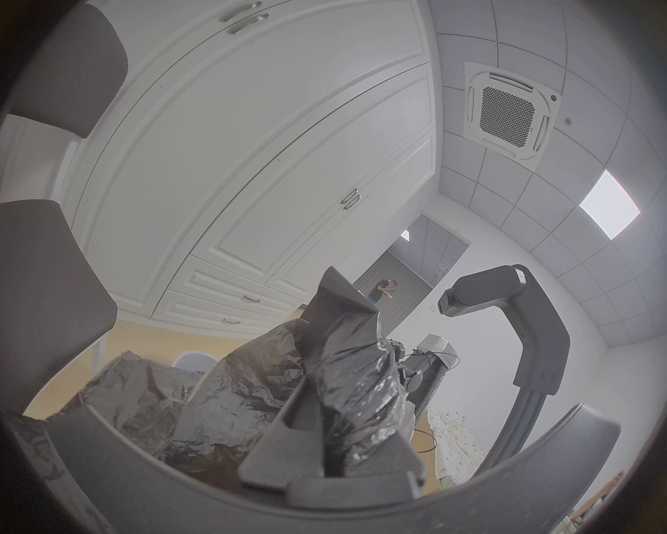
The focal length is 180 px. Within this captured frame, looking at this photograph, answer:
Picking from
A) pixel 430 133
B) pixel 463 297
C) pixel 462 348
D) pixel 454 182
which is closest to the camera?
pixel 463 297

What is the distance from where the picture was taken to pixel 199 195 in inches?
17.38

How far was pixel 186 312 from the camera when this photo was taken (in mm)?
653

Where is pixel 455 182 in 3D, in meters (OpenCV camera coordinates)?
(1.854, -1.272, 2.222)

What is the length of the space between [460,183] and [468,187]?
0.464 ft

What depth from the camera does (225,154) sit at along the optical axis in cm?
41.4

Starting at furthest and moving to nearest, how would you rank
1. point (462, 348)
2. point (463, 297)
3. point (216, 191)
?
point (462, 348) > point (216, 191) > point (463, 297)

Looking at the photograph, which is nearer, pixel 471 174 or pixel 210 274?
pixel 210 274

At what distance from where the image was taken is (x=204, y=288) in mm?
653

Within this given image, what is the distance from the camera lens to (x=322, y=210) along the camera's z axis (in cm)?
79.3

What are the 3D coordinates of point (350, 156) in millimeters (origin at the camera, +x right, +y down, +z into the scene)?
(74, -458, 674)

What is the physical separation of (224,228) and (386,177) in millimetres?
822

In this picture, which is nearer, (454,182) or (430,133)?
(430,133)

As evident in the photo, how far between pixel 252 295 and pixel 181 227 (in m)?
0.496

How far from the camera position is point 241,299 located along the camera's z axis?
83.4cm

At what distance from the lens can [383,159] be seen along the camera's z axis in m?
0.789

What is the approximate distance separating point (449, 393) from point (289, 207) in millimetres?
2600

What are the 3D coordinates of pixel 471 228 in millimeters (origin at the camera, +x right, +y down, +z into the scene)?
(2102, -583, 2255)

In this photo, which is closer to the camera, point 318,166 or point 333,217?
point 318,166

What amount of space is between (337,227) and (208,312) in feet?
2.524

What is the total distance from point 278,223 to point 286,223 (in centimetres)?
3.6

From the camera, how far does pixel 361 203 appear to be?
910mm

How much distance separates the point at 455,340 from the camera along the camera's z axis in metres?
1.886
